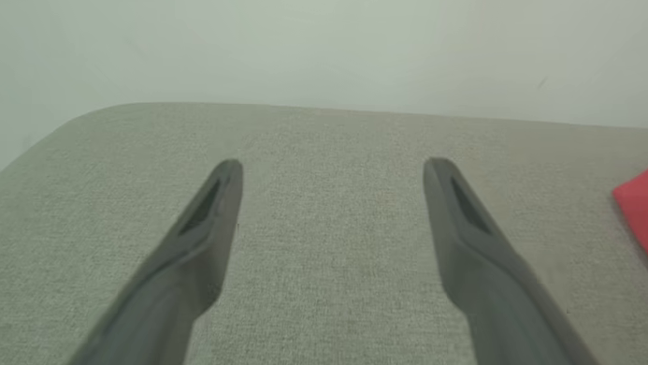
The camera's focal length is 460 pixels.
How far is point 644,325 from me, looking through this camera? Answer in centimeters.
25 centimeters.

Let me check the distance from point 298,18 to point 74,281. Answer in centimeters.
44 centimeters.

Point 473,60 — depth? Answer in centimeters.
61 centimeters.

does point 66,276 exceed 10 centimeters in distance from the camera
Yes.

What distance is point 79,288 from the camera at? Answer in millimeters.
267 millimeters.

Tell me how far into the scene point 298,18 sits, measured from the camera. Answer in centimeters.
59 centimeters.

